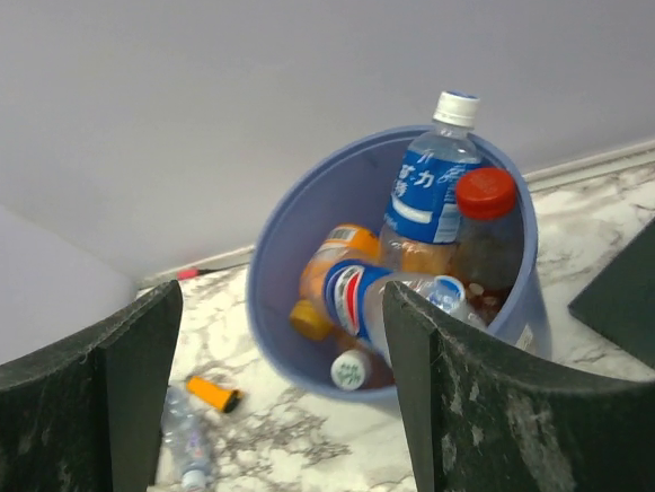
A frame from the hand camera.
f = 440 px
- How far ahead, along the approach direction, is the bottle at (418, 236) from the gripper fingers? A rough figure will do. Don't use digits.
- Fourteen centimetres
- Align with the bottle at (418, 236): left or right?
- Right
